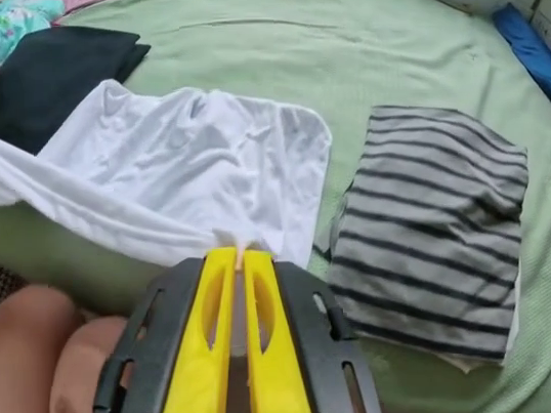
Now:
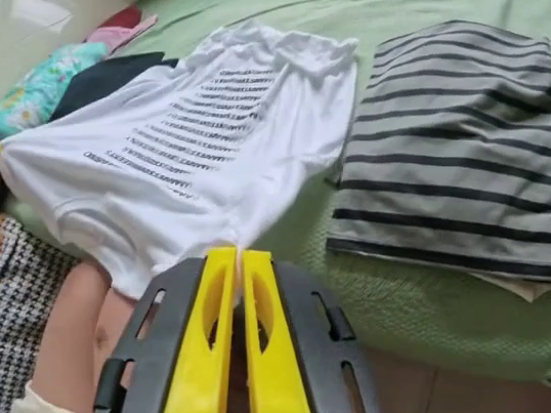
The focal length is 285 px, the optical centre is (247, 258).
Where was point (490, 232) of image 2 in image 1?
[452, 322]
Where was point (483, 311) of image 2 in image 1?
[430, 377]
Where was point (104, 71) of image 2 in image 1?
[61, 39]
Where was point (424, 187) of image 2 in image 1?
[409, 278]
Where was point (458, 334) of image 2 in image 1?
[407, 394]
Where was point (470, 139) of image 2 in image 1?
[452, 241]
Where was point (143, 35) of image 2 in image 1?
[106, 3]
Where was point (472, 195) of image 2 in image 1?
[445, 291]
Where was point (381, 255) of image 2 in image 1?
[362, 333]
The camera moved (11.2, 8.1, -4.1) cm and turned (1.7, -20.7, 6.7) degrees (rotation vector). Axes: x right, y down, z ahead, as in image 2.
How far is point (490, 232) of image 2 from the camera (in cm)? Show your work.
Match in image 1: (452, 322)
Lens distortion: too large to triangulate
Estimated depth ≈ 23.3 cm
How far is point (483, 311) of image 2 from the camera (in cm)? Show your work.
Match in image 1: (430, 377)
Lens distortion: too large to triangulate
Estimated depth ≈ 25.7 cm
